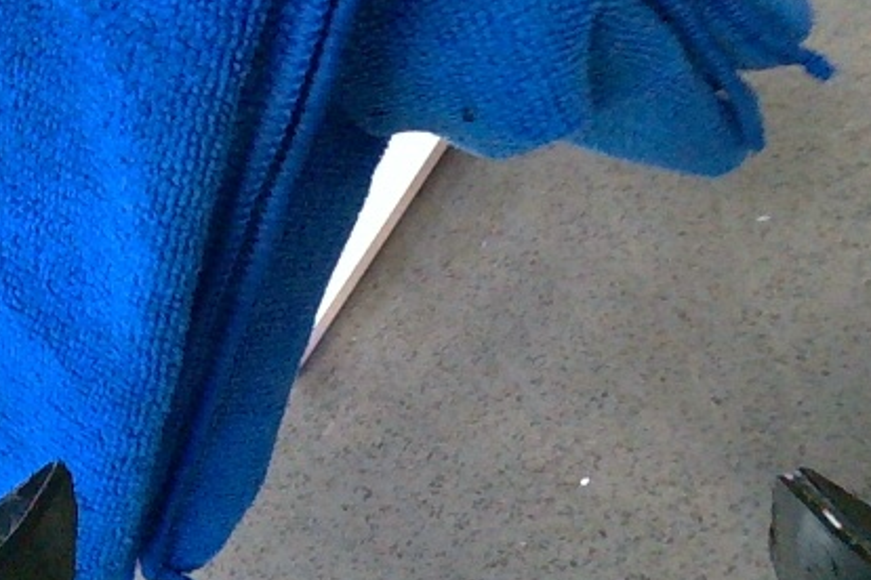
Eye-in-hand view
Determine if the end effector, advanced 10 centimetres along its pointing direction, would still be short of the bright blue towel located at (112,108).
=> No
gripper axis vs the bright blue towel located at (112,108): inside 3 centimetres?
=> No
